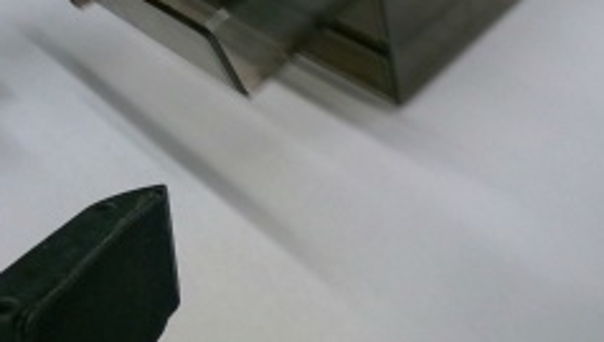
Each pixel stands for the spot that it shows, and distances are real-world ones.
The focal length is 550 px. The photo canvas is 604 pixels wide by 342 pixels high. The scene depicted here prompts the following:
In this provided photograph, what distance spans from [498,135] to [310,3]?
106mm

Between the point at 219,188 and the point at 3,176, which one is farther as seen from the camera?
the point at 3,176

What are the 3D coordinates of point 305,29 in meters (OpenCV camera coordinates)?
(0.002, -0.053, 0.206)

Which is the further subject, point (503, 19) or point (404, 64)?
point (503, 19)

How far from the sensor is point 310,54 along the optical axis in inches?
12.27

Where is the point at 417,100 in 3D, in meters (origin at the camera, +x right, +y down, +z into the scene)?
(0.058, -0.036, 0.272)

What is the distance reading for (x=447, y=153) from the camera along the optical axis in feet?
0.807

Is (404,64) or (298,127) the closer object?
(404,64)

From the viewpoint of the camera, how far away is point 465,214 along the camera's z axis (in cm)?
22.4

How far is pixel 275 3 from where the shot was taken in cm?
19.1

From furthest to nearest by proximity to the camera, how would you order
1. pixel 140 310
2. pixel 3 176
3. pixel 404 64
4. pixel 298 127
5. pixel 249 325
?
1. pixel 3 176
2. pixel 298 127
3. pixel 404 64
4. pixel 249 325
5. pixel 140 310

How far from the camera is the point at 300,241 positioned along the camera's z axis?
238 mm

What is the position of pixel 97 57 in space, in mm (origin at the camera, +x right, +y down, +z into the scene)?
(-129, -73, 373)

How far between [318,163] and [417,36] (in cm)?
7.5

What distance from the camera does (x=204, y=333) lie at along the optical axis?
0.734 feet

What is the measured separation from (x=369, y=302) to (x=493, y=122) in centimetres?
10.5

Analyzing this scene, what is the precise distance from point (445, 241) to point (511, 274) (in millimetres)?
29

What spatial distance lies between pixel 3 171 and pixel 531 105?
279 mm

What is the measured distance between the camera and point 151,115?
32.0 cm

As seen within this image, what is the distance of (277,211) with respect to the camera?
252 millimetres

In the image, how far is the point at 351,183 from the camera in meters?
0.251

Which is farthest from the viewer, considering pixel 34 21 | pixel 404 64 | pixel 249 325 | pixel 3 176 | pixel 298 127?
pixel 34 21

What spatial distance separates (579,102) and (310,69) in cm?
14.3
